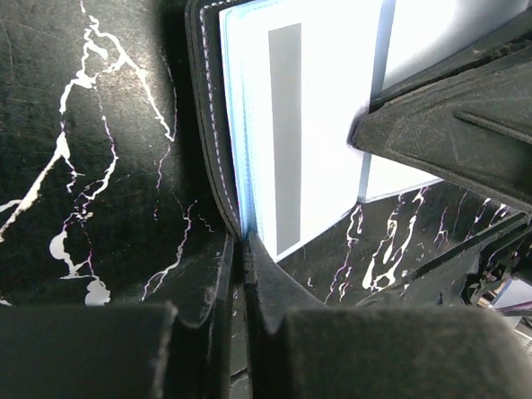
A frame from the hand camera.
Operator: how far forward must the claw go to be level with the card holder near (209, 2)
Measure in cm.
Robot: 2cm
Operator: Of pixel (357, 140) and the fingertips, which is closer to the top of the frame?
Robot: pixel (357, 140)
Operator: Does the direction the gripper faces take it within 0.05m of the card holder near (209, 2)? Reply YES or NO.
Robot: NO
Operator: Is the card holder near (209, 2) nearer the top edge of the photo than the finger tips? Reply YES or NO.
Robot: YES
